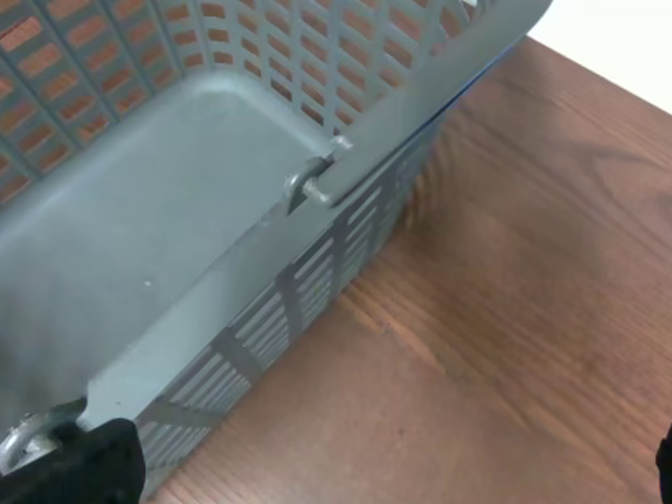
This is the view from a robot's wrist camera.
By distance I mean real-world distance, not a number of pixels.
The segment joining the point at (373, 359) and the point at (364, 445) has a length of 6.5 cm.
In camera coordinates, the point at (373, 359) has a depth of 42.1 cm.
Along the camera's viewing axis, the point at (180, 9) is 43.4 cm out.
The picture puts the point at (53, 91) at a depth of 40.9 cm.
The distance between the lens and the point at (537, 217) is 46.6 cm.
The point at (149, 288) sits 42.3 cm from the camera.
